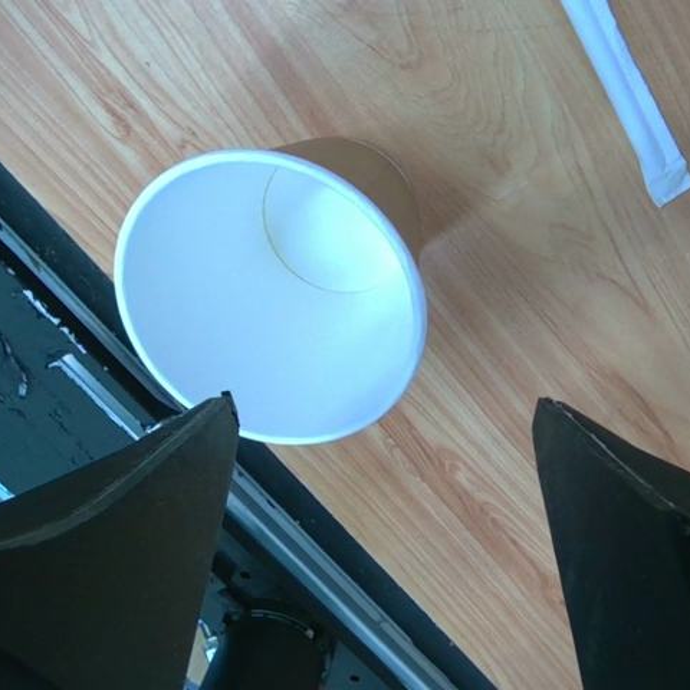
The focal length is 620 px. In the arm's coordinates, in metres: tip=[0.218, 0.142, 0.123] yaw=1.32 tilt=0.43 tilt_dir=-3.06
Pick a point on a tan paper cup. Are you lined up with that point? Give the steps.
Tan paper cup: pixel (270, 295)
Going straight down, the gripper lands at: (397, 358)
Gap right in the picture ≈ -0.058 m
Gap up in the picture ≈ -0.011 m (as if seen from straight overhead; perspective puts the point's pixel above the landing spot)
Picture right, in the arm's axes = (cos(yaw), sin(yaw)) = (cos(1.32), sin(1.32)) = (0.248, 0.969)
Picture up, in the arm's axes = (-sin(yaw), cos(yaw)) = (-0.969, 0.248)
Move = gap right · picture right + gap up · picture up = -0.058 · (0.248, 0.969) + (-0.011) · (-0.969, 0.248) = (-0.004, -0.059) m
Target = tip + move = (0.218, 0.142) + (-0.004, -0.059) = (0.214, 0.083) m
Length of the move = √((-0.004)² + (-0.059)²) = 0.059 m
Lined up (within 0.02 m)? 0.059 ≥ 0.02, so no
